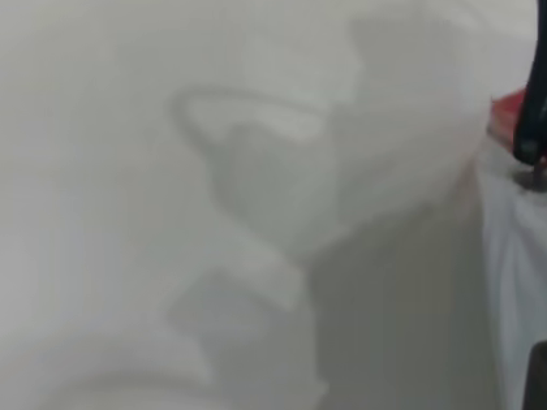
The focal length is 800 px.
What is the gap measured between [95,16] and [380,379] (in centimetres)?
21.1

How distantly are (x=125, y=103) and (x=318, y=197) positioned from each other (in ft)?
0.29

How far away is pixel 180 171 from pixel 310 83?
9.5 centimetres

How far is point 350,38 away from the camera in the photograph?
0.42 m

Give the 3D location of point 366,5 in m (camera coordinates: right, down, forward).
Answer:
(0.052, -0.111, 0.444)

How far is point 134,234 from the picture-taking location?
284mm

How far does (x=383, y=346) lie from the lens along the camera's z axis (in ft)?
0.92

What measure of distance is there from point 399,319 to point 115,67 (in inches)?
6.39

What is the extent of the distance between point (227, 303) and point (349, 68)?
16.7 cm

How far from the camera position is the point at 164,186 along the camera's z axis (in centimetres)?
30.5

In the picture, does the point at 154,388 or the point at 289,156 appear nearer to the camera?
the point at 154,388

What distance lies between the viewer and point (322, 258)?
0.30 meters

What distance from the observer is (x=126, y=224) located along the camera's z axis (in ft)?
0.94

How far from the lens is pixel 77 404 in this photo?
9.17 inches

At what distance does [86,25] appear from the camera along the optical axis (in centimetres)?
36.1

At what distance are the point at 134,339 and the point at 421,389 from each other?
0.322 ft

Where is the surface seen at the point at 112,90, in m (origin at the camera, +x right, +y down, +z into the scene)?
(-0.067, -0.048, 0.335)

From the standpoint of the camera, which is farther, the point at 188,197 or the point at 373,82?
the point at 373,82

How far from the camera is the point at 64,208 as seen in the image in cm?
28.3

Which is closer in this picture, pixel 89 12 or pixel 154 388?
pixel 154 388

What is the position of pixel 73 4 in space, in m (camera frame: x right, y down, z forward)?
(-0.091, -0.091, 0.369)
